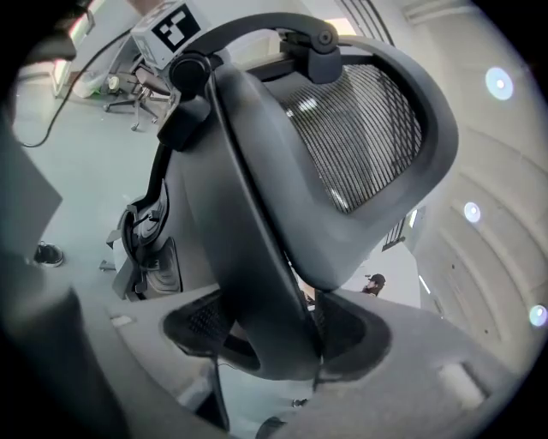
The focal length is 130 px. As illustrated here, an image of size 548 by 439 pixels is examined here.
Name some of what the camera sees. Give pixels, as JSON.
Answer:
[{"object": "mesh", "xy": [360, 129]}]

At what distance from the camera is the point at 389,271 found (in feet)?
9.188
